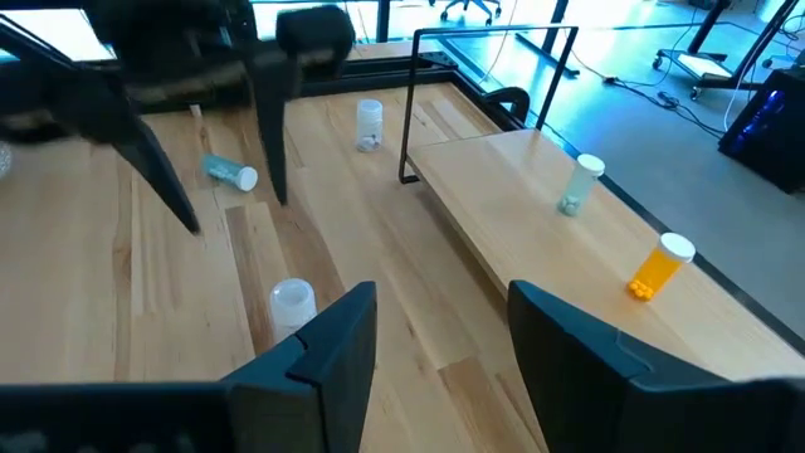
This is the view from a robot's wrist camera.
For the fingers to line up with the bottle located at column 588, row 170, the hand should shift 0.16m to the right.
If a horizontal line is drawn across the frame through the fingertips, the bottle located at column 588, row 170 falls above it.
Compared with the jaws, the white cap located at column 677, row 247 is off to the right.
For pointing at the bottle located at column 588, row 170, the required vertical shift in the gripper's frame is down.
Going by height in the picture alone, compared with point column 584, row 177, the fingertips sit lower.
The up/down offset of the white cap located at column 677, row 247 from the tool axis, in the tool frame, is 0.07m down.
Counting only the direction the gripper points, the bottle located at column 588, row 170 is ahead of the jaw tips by 0.29m.
